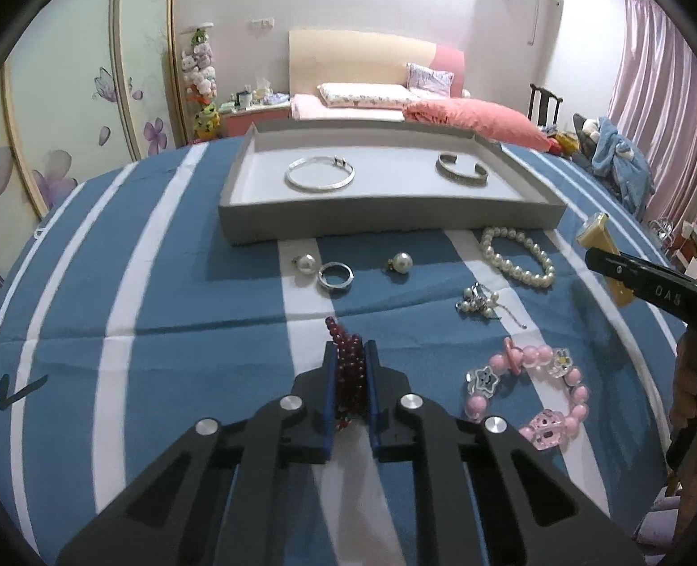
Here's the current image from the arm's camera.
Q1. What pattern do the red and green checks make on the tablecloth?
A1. None; it's blue with white stripes

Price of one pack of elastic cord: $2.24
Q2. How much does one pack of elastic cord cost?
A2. $2.24

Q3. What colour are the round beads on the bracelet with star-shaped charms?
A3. Pink

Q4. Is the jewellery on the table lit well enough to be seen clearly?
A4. Yes, it is well lit

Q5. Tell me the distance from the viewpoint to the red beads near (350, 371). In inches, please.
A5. 4.7 in

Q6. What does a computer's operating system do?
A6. It manages the computer's hardware and lets other programs run.

